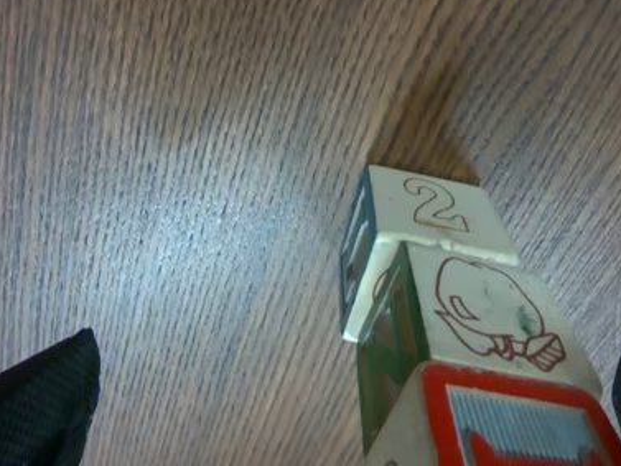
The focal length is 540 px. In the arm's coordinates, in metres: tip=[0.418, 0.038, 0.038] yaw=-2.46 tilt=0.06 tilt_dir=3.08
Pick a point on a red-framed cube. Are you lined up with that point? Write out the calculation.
Red-framed cube: at (521, 425)
Where the gripper would land: (355, 344)
Offset right in the picture ~ 0.021 m
Offset up in the picture ~ 0.012 m (measured in the arm's xy plane; from this camera angle, the point appears below the landing spot)
Picture right, in the arm's axes = (cos(yaw), sin(yaw)) = (cos(-2.46), sin(-2.46)) = (-0.777, -0.630)
Picture up, in the arm's axes = (-sin(yaw), cos(yaw)) = (0.630, -0.777)
Move = offset right * picture right + offset up * picture up = 0.021 * (-0.777, -0.630) + 0.012 * (0.630, -0.777) = (-0.009, -0.023) m
Goal = tip + move = (0.418, 0.038) + (-0.009, -0.023) = (0.409, 0.015) m
Length of the move = sqrt((-0.009)**2 + (-0.023)**2) = 0.025 m
Lined up (within 0.02 m)? 0.025 >= 0.02, so no
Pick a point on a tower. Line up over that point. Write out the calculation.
Tower: at (480, 310)
Where the gripper would land: (355, 344)
Offset right in the picture ~ 0.021 m
Offset up in the picture ~ 0.012 m
Picture right, in the arm's axes = (cos(yaw), sin(yaw)) = (cos(-2.46), sin(-2.46)) = (-0.777, -0.630)
Picture up, in the arm's axes = (-sin(yaw), cos(yaw)) = (0.630, -0.777)
Move = offset right * picture right + offset up * picture up = 0.021 * (-0.777, -0.630) + 0.012 * (0.630, -0.777) = (-0.009, -0.023) m
Goal = tip + move = (0.418, 0.038) + (-0.009, -0.023) = (0.409, 0.015) m
Length of the move = sqrt((-0.009)**2 + (-0.023)**2) = 0.025 m
Lined up before moving (within 0.02 m)? 0.025 >= 0.02, so no
